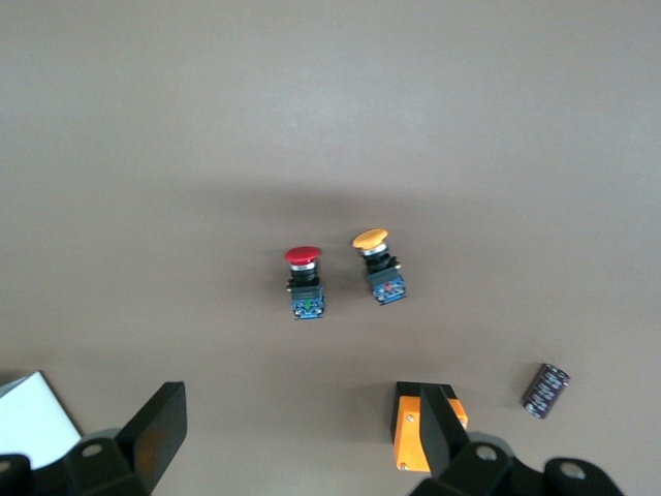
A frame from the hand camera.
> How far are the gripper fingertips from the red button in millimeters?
283 millimetres
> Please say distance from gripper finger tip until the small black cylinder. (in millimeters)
431 millimetres
